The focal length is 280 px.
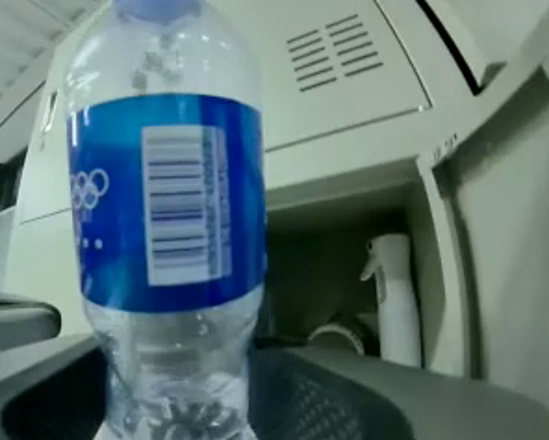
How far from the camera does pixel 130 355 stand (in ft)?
0.216

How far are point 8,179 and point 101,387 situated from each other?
3302mm

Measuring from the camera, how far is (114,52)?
59 mm

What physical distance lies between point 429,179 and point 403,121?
4.3cm

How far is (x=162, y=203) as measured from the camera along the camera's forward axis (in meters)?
0.062

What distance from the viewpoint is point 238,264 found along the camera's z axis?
0.078 meters

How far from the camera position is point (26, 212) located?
0.328 m

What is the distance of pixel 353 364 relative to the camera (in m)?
0.071

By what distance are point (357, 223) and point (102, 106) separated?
18.91 inches

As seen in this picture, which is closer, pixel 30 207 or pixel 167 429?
pixel 167 429

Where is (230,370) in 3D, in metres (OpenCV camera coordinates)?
(-0.011, 0.047, 0.083)

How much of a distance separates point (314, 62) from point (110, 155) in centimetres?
20.5

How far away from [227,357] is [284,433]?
1.16 inches

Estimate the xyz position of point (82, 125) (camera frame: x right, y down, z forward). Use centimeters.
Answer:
(-5.0, -2.6, 6.0)

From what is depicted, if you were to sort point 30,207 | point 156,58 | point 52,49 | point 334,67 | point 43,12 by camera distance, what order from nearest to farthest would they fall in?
1. point 156,58
2. point 334,67
3. point 30,207
4. point 43,12
5. point 52,49

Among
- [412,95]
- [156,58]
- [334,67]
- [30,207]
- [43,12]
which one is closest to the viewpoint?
[156,58]

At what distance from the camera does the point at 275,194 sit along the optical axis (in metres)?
0.214

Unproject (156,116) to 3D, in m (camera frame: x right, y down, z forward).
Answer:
(-0.027, -0.025, 0.060)

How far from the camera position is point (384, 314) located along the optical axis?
38.0cm

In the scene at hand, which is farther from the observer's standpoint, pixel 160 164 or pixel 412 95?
pixel 412 95

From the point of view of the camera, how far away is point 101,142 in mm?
59

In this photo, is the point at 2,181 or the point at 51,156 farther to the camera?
the point at 2,181

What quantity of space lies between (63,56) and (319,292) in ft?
2.330
